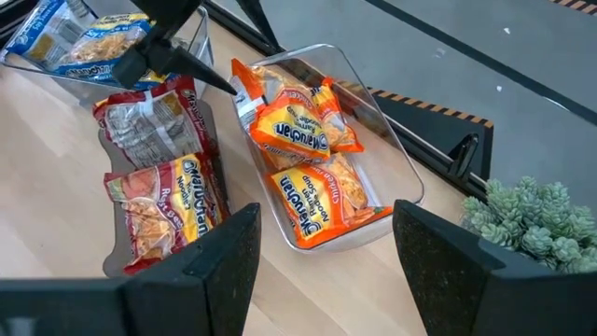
Distance from the fingertips to the red-and-yellow Maruchan noodle packet located at (320, 190): 265 mm.
